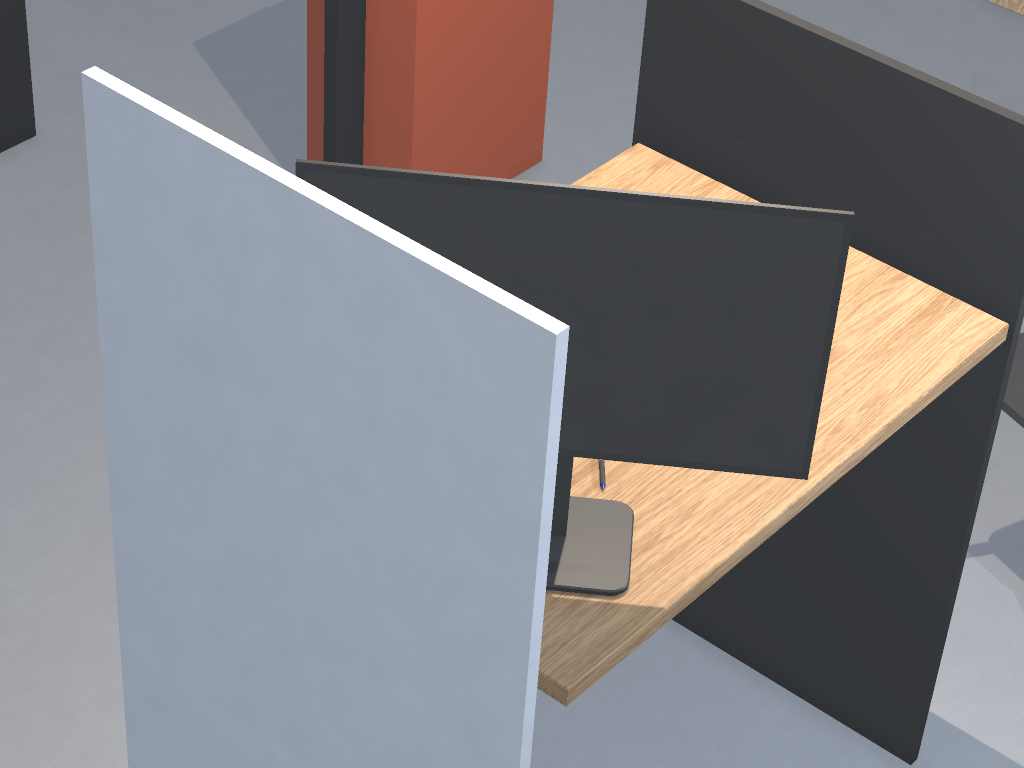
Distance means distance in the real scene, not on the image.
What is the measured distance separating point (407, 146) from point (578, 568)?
214.8 centimetres

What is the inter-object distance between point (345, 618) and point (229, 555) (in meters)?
0.199

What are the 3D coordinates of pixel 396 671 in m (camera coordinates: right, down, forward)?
(-0.136, 0.339, 2.723)

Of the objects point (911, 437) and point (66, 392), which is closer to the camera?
point (911, 437)

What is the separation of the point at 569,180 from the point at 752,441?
8.238ft

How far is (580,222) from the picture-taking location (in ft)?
8.425

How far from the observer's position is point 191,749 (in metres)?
3.151

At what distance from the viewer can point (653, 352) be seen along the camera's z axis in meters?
2.670

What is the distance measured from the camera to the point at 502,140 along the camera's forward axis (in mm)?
5074

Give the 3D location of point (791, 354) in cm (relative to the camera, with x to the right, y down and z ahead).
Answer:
(32.1, -3.4, 265.5)

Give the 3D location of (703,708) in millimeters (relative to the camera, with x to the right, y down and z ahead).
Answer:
(325, 551, 3928)

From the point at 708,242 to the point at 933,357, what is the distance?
2.485 feet

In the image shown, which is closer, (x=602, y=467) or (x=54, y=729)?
(x=602, y=467)

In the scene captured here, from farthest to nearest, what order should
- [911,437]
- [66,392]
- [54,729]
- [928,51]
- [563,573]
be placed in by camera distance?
[928,51] > [66,392] > [54,729] > [911,437] > [563,573]

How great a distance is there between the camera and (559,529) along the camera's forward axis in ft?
9.393

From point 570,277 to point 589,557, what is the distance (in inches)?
15.92

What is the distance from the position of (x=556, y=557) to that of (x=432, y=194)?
52.5cm

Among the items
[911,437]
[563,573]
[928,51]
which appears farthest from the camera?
[928,51]

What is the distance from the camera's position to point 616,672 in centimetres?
398.3

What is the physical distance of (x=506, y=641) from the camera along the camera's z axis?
254.8 centimetres

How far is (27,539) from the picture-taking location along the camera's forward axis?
416.3 cm

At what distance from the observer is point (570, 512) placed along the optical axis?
9.533 feet

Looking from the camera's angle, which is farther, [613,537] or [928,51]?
[928,51]
